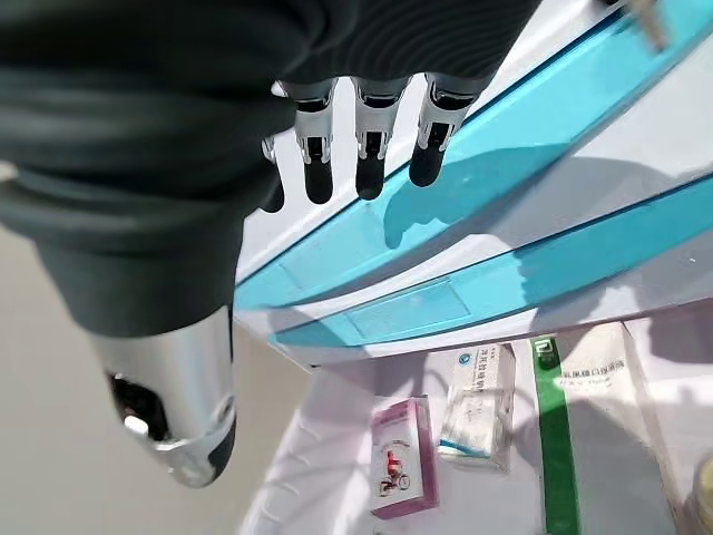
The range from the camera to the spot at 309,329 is 38 centimetres.
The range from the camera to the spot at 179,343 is 7 centimetres.
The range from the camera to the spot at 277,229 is 27 centimetres.
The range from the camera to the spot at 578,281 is 20 centimetres.
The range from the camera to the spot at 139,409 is 7 centimetres.
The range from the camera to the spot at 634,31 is 12 centimetres.
